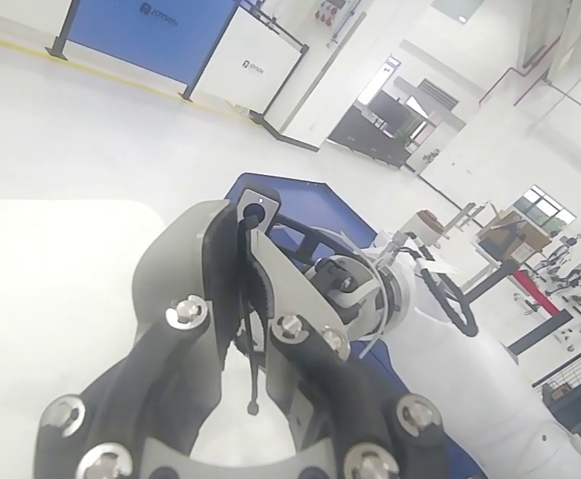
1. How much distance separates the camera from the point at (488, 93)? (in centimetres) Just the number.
626.4
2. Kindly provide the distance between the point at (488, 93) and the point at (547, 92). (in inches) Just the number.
34.1
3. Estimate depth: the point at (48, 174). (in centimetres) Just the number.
162.0
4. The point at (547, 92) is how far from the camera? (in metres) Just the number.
6.042
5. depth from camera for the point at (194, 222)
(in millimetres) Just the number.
117
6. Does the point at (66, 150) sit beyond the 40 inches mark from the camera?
yes
